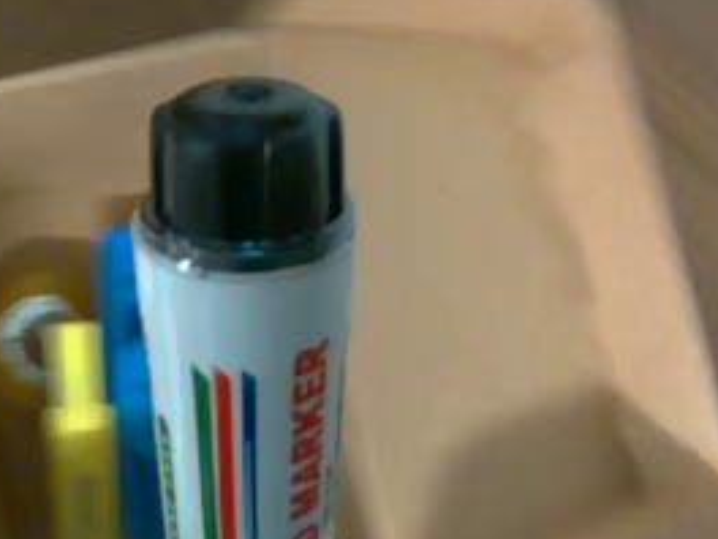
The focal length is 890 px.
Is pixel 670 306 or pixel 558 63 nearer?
pixel 670 306

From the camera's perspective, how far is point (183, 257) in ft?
0.20

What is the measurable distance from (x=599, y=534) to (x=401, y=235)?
0.461 ft

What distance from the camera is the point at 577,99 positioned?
37.1 cm

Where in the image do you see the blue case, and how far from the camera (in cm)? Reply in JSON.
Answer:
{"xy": [121, 357], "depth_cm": 34.9}

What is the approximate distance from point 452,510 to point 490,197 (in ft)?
0.41

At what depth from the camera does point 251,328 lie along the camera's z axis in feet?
0.20

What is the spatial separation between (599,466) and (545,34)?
17.5 centimetres

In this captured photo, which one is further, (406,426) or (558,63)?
(558,63)

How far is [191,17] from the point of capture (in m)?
0.41

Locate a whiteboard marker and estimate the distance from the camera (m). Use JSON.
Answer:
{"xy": [243, 317], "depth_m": 0.062}

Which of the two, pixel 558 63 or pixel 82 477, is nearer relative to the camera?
pixel 82 477

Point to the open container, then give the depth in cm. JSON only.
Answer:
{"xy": [482, 344], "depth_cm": 33.1}

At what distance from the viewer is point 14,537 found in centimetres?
33.7

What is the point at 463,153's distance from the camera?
356mm

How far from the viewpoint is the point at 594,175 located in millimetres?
367

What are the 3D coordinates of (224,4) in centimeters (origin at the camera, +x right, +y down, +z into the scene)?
(-6.3, -12.1, 41.1)

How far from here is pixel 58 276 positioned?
372 millimetres

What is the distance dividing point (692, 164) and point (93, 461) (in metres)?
0.30

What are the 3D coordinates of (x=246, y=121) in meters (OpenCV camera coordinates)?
(-0.008, -0.010, 0.060)
